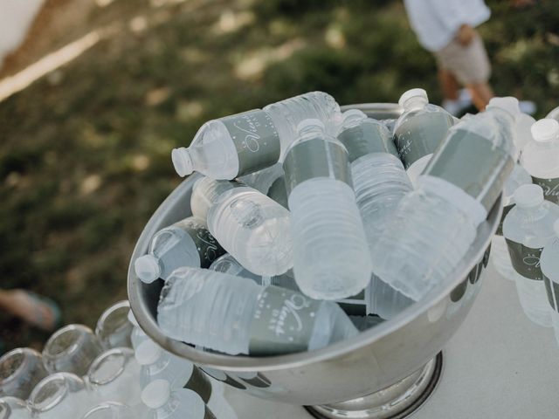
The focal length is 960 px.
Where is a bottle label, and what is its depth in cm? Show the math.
Position in the image: (472, 166)
Opposite edges: (438, 148), (504, 182)
Apparent span = √((504 − 438)² + (182 − 148)²) = 74 px
Actual span ≈ 6.1 cm
Distance from the camera = focal length × actual span ÷ apparent span = 960 × 6.1 ÷ 74 = 79.1 cm
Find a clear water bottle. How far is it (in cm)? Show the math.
Position in the image: (447, 202)
Opposite edges: (395, 286), (514, 99)
Apparent span = √((514 − 395)² + (286 − 99)²) = 222 px
Actual span ≈ 18.4 cm
Distance from the camera = focal length × actual span ÷ apparent span = 960 × 18.4 ÷ 222 = 79.6 cm
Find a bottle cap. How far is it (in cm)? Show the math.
Position in the image: (506, 106)
Opposite edges: (489, 100), (520, 110)
Apparent span = √((520 − 489)² + (110 − 100)²) = 33 px
Actual span ≈ 2.9 cm
Distance from the camera = focal length × actual span ÷ apparent span = 960 × 2.9 ÷ 33 = 84.4 cm
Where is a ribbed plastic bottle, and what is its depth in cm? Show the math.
Position in the image: (375, 193)
Opposite edges: (361, 111), (390, 317)
Apparent span = √((390 − 361)² + (317 − 111)²) = 208 px
Actual span ≈ 19.1 cm
Distance from the camera = focal length × actual span ÷ apparent span = 960 × 19.1 ÷ 208 = 88.2 cm
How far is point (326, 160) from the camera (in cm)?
83.2
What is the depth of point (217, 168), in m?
0.947
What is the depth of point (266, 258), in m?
0.890
